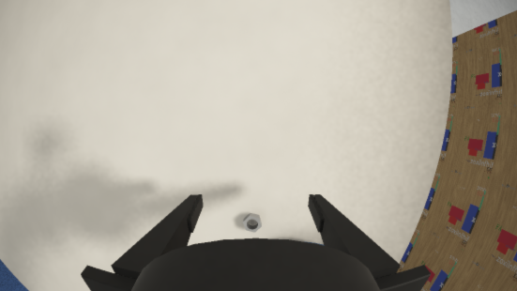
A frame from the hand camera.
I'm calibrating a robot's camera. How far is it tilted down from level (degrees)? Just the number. 85
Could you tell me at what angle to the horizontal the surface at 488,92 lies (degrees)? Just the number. 90
